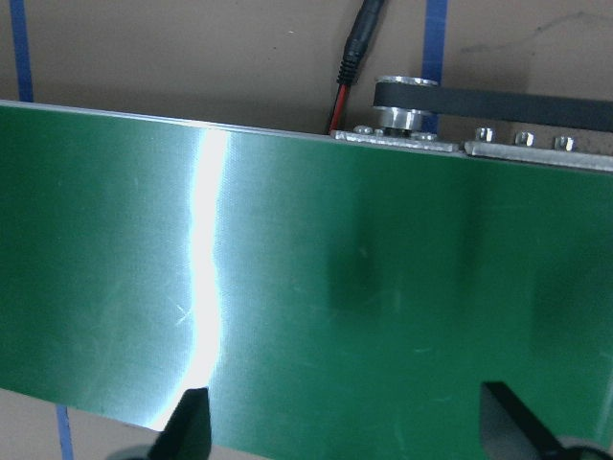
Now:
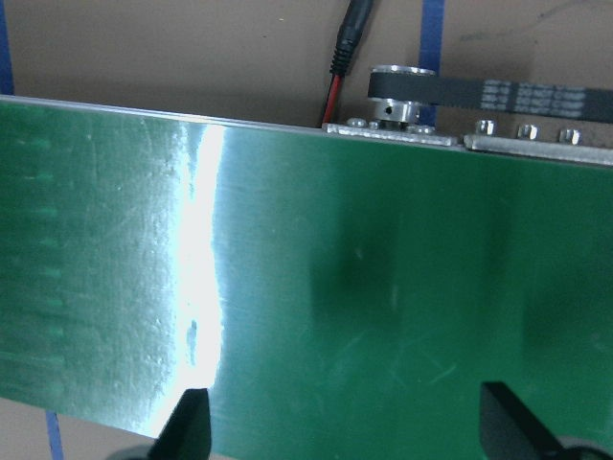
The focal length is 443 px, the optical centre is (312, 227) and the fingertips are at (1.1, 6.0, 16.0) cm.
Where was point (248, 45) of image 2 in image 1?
[258, 56]
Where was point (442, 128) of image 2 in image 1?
[443, 135]
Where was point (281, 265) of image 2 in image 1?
[287, 264]
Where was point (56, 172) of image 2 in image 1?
[72, 175]
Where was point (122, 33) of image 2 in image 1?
[136, 44]
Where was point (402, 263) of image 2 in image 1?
[406, 262]
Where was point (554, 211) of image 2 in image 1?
[550, 213]
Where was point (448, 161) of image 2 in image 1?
[450, 166]
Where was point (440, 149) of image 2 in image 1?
[442, 154]
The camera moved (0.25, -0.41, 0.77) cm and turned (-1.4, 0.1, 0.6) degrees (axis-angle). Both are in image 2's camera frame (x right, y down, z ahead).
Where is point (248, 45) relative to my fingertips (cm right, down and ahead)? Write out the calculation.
Match in image 1: (258, 56)
Lens distortion: small
Corrected for the turn = (258, 56) rotated by (1.4, -0.1, -0.6) degrees = (255, 44)
Disparity in x = 255 - 248 = 7 px, too small to triangulate
Depth ≈ 23.0 cm
Right of the camera = (x - centre x) × depth / focal length = (248 - 312) × 23.0 / 443 = -3.3 cm
Down from the camera = (y - centre y) × depth / focal length = (45 - 227) × 23.0 / 443 = -9.4 cm
From the fingertips = (right, down, depth) - fingertips = (-3.3, -9.4, 23.0) - (1.1, 6.0, 16.0) = (-4.4, -15.4, 7.0) cm
Between the fingers? no
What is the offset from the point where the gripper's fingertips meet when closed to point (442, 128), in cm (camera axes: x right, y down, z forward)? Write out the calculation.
Match in image 1: (443, 135)
Lens distortion: small
Corrected for the turn = (443, 135) rotated by (1.4, -0.1, -0.6) degrees = (442, 122)
Disparity in y = 122 - 128 = -6 px, too small to triangulate
Depth ≈ 22.3 cm
Right of the camera = (x - centre x) × depth / focal length = (442 - 312) × 22.3 / 443 = 6.5 cm
Down from the camera = (y - centre y) × depth / focal length = (128 - 227) × 22.3 / 443 = -5.0 cm
From the fingertips = (right, down, depth) - fingertips = (6.5, -5.0, 22.3) - (1.1, 6.0, 16.0) = (5.4, -11.0, 6.3) cm
Between the fingers? no
